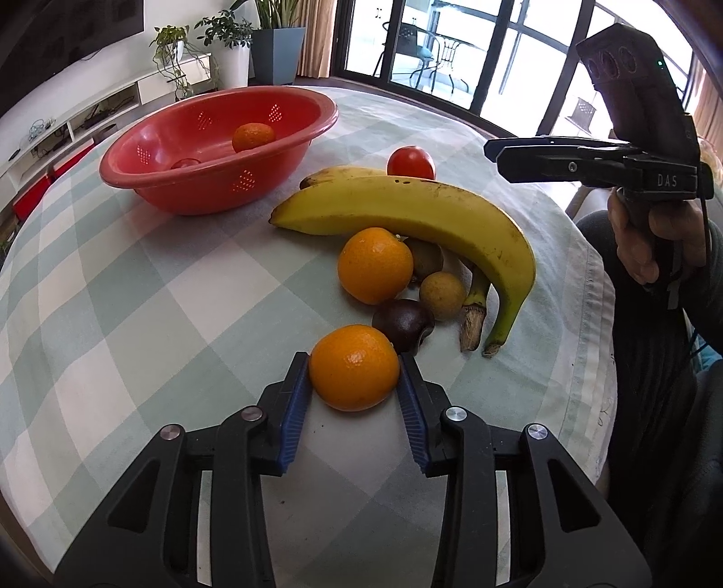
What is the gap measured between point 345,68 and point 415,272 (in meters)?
2.827

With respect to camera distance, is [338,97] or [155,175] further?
[338,97]

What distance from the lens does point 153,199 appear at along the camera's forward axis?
0.484ft

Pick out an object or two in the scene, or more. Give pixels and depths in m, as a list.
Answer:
- orange (353, 367): 0.113 m
- red tomato (410, 163): 0.162 m
- checked tablecloth (136, 289): 0.141 m
- dark plum (403, 325): 0.135 m

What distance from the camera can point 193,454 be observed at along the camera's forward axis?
0.061 metres

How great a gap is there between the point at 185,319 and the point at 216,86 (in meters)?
2.191

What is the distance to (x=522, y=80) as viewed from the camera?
1333 mm

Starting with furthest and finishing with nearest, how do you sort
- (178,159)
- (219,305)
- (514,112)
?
(514,112) > (178,159) > (219,305)

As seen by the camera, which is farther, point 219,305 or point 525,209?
point 525,209

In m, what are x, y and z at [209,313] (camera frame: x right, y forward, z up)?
(-0.079, 0.141, -0.013)

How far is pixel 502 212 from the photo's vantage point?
0.432 ft

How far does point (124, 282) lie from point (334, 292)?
5.70 inches

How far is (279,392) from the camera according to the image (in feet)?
0.303

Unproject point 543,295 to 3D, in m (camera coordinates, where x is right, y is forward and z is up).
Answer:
(0.144, 0.176, -0.004)

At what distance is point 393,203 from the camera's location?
0.144 m

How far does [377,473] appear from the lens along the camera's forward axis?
10.5 centimetres

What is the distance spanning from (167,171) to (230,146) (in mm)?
153

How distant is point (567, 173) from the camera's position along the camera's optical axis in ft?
0.339
